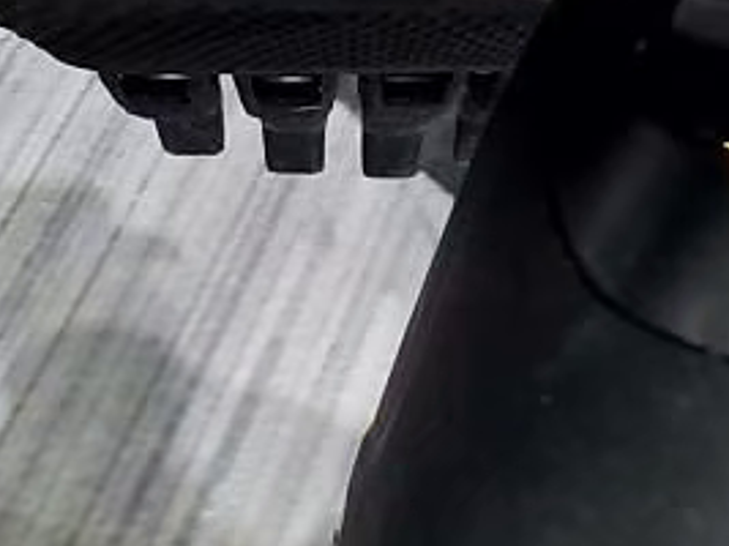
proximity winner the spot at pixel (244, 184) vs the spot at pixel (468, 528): spot at pixel (468, 528)
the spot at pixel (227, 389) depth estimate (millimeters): 579
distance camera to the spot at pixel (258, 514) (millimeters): 583
